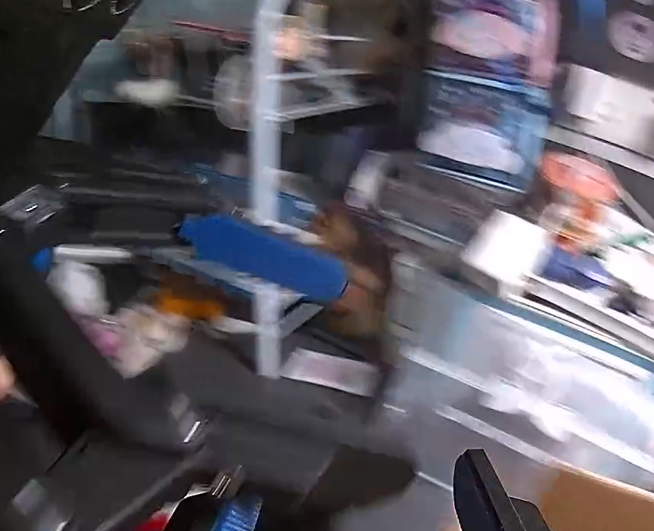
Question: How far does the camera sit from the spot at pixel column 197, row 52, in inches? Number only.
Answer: 14.3

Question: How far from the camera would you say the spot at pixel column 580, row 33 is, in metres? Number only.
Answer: 0.387

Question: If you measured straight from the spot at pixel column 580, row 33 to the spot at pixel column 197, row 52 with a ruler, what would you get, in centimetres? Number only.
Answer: 36.9

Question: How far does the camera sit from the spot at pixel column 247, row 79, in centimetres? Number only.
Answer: 32.1

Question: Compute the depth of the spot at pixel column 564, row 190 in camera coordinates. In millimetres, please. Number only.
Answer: 353

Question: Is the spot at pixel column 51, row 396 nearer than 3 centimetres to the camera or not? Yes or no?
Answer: No

